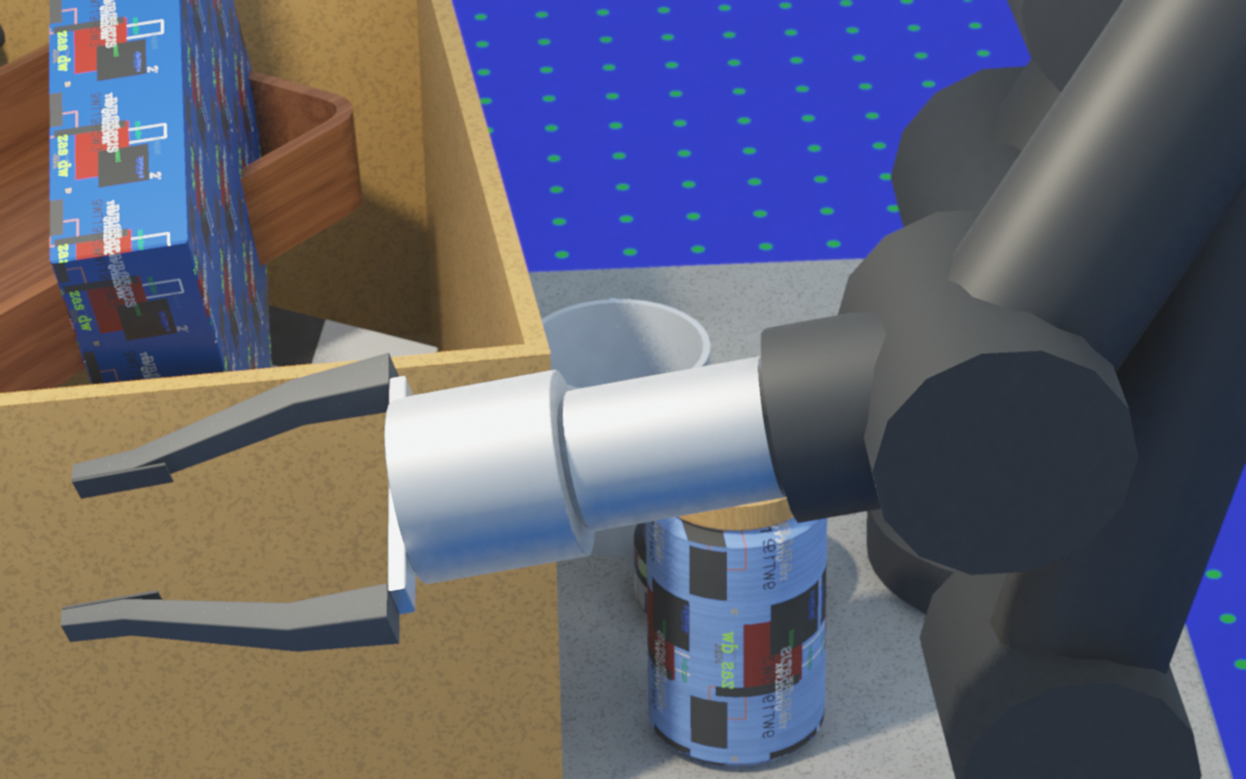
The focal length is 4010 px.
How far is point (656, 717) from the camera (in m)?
1.69
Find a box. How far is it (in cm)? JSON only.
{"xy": [155, 188], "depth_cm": 151.6}
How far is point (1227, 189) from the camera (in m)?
1.32
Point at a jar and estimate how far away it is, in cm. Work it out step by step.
Pixel: (737, 632)
Edges: (647, 633), (824, 630)
Size in pixels = √((824 - 647)² + (633 - 630)²) = 177 px
Actual size ≈ 7.4 cm
Distance from the camera = focal length × actual size / size in pixels = 4010 × 7.4 / 177 = 167.6 cm
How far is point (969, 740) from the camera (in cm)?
144.0
